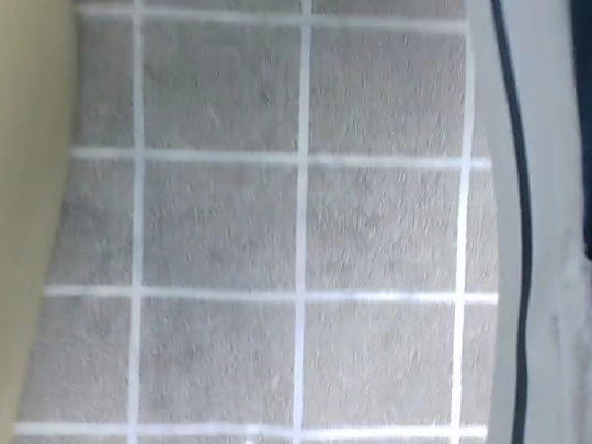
Estimate how far from the lens pixel (0,167) is. I need it in metres.
The distance from the camera to pixel (0,167) is 0.250 m.
Estimate how far from the lens pixel (220,253) is. I need it in metres.
The distance from the camera to pixel (220,253) is 0.287 m.
Estimate how far from the lens pixel (464,101) is. I need it in metres.
The distance from the camera to pixel (464,101) is 0.285 m.
Estimate how far from the lens pixel (204,247) is. I need it in metres.
The distance from the camera to pixel (204,247) is 0.286 m.
Estimate how far from the lens pixel (305,75) is. I need it in metres.
The distance from the camera to pixel (305,75) is 0.282 m.
Estimate how far from the lens pixel (92,443) is. I need it in metres.
The distance from the camera to pixel (92,443) is 0.291 m.
